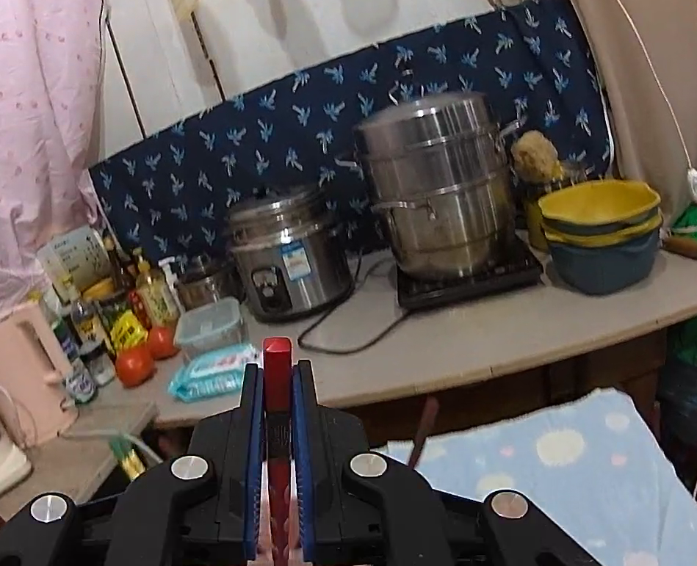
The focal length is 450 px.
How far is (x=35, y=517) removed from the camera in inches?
2.01

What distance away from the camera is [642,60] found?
0.809 m

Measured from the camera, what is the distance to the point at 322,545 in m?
0.063

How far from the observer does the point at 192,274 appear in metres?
1.172

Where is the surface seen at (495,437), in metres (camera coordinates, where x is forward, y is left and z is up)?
(0.526, -0.187, -0.191)

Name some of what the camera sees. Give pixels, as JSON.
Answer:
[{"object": "red chopstick", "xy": [278, 514]}]

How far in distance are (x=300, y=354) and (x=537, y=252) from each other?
0.549 metres

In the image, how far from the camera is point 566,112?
37.10 inches

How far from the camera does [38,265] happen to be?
1019 mm

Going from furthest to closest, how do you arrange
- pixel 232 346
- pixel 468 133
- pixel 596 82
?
1. pixel 596 82
2. pixel 232 346
3. pixel 468 133

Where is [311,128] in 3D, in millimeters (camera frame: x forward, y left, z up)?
(1098, 86, 387)

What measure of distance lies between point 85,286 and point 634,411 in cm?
126.0

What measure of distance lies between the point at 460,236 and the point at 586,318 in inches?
10.56

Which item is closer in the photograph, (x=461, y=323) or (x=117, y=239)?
(x=461, y=323)

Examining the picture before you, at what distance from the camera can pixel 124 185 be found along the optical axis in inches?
47.70

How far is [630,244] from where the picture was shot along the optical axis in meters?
0.634

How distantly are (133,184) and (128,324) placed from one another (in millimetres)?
445

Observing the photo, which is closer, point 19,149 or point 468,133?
point 468,133
